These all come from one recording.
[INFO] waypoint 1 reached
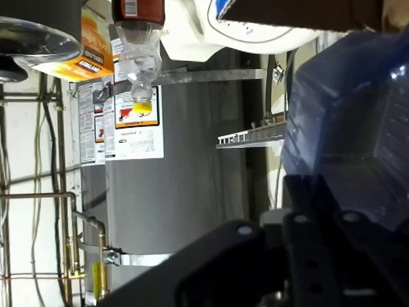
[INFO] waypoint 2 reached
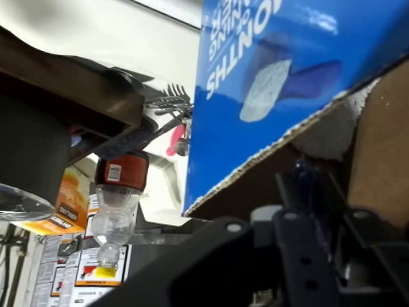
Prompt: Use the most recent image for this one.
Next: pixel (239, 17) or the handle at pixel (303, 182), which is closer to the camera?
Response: the handle at pixel (303, 182)

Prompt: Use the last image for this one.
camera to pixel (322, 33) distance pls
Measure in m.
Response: 0.160 m

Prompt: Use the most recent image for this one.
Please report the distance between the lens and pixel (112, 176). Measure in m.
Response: 0.786 m

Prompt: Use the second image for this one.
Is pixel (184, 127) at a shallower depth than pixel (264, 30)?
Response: no

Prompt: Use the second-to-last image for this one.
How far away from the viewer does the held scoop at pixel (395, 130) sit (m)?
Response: 0.156 m

